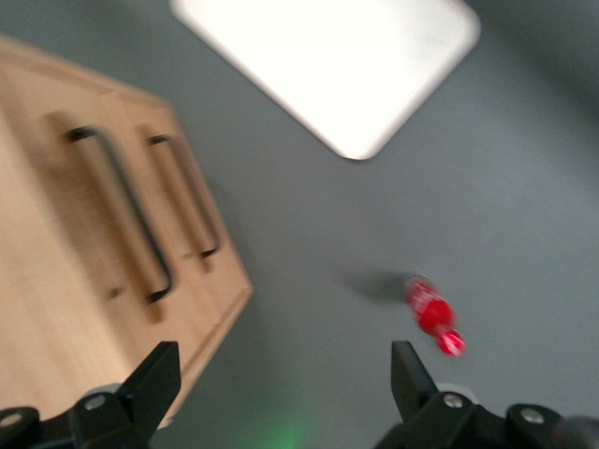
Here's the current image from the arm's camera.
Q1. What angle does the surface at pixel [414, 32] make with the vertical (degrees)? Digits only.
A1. 90

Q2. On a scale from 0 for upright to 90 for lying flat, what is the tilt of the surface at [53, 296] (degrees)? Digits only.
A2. 86

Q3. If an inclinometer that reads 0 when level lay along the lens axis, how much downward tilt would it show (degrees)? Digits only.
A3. 78

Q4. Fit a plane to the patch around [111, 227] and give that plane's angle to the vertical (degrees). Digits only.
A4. 4

